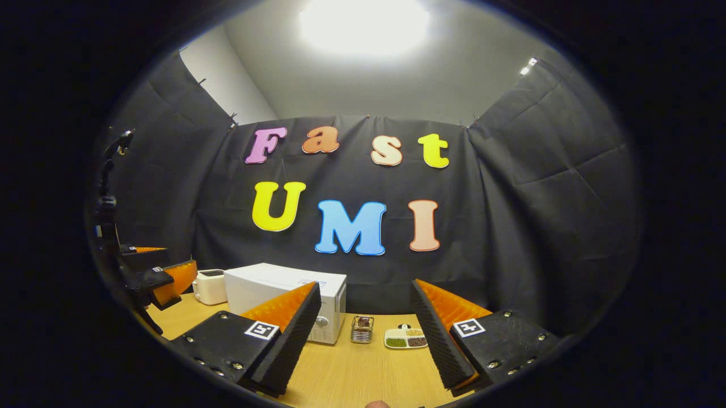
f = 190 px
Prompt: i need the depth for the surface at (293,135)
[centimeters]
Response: 108.9

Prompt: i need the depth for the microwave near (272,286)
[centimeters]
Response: 46.0

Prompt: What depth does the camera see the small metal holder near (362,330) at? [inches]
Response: 18.6

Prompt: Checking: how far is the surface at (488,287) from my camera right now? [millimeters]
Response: 694

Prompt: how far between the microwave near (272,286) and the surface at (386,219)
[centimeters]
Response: 64.2

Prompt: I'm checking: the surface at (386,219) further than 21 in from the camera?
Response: Yes

